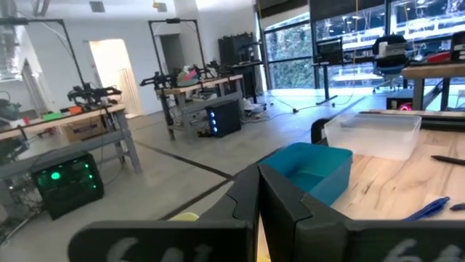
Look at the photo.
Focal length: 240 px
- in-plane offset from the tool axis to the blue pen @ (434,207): Right by 280 mm and down by 161 mm.
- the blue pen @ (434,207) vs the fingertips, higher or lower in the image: Lower.
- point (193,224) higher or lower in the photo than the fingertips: Lower.
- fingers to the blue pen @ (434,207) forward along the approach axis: 186 mm.
